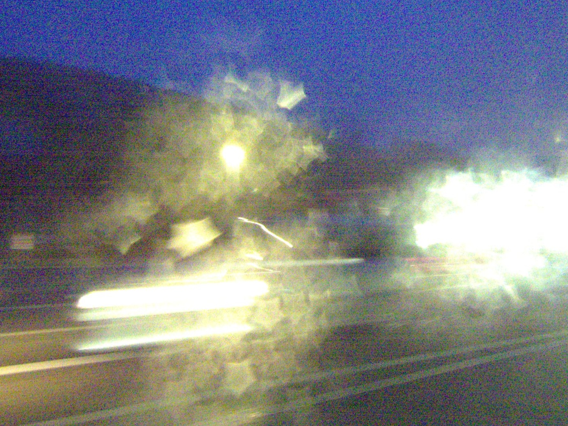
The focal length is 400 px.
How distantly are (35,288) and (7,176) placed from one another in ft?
254

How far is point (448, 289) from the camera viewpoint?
5.33 m

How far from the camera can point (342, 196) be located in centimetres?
4520

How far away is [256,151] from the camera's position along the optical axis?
43.1m

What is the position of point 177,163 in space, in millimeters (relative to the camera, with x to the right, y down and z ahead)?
(-9096, -4059, 35311)

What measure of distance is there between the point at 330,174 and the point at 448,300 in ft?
124

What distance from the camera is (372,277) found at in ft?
15.7

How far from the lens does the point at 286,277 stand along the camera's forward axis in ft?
14.8

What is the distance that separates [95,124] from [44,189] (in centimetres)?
1119

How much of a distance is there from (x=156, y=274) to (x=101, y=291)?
179 centimetres

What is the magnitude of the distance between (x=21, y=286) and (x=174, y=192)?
30384mm

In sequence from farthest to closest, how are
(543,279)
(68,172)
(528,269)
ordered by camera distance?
(68,172), (528,269), (543,279)

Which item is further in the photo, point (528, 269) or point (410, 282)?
point (528, 269)

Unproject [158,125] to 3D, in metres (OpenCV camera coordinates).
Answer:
(-10.83, -7.33, 36.00)

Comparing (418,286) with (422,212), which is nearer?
(418,286)

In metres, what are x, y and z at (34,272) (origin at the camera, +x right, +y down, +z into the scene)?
(-5.46, 1.25, 9.21)

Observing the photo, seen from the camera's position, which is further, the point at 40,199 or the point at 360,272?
the point at 40,199

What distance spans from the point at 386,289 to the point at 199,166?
108 ft

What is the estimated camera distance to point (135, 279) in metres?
8.59

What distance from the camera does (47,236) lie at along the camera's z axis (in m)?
80.4

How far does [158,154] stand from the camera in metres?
37.2

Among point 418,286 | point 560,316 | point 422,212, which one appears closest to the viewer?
point 418,286

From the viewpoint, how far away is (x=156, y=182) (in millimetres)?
42528
